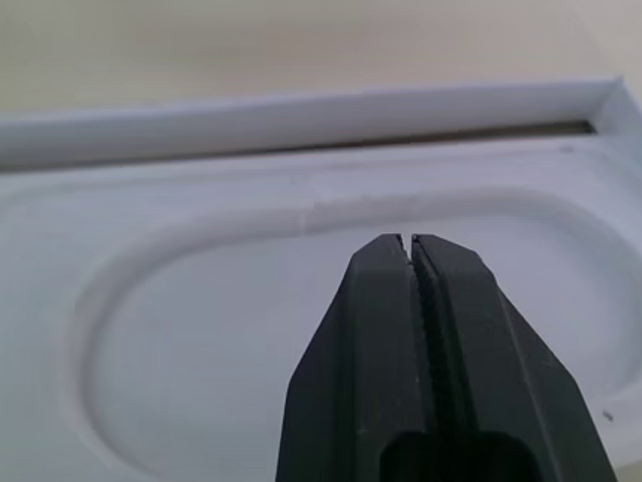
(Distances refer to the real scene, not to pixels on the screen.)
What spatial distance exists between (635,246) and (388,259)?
0.089m

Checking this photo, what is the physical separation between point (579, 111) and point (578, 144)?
1.7 cm

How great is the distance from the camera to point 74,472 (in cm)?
9.7

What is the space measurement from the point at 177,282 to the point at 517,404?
7.8cm

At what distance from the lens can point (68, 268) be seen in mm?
114

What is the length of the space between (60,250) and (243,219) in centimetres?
3.5

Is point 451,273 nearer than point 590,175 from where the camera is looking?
Yes

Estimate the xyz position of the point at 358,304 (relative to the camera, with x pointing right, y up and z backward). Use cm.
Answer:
(0.5, -0.8, -7.2)

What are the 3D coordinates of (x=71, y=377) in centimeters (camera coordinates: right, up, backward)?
(-4.3, -2.3, -10.5)

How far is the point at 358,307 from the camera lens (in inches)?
2.80

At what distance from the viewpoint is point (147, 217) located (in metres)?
0.120

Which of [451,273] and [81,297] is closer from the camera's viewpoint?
[451,273]

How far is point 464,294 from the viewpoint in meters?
0.072

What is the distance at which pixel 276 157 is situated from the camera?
0.135 meters

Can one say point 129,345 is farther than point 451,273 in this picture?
Yes

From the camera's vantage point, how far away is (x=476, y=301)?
0.070 metres

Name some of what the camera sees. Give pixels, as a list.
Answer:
- white insert card (228, 342)

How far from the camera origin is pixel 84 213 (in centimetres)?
12.0
